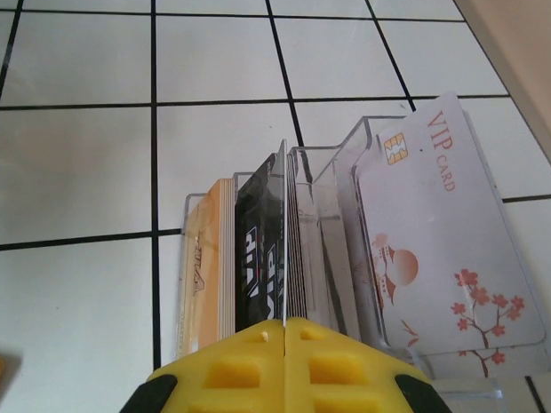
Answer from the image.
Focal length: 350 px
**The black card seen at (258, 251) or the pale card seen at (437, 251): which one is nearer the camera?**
The pale card

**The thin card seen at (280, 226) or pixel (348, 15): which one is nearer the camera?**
The thin card seen at (280, 226)

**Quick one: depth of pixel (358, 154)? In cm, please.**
14.4cm

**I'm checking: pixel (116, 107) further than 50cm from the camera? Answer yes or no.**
No

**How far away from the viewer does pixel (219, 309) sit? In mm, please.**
140mm

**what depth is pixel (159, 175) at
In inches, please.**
8.8in

